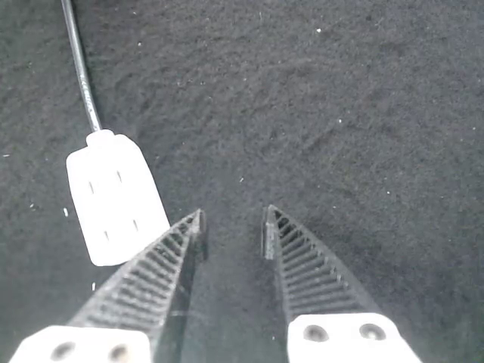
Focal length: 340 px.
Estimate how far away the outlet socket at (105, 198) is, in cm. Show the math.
Physical size: about 3.3 cm
Opposite edges: (75, 207), (154, 184)
Size in pixels = sqrt((154 - 75)^2 + (207 - 184)^2) = 82 px
Distance = focal length * physical size / size in pixels = 340 * 3.3 / 82 = 13.7 cm
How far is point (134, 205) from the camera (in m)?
0.14
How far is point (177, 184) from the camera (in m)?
0.16
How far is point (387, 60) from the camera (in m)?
0.16
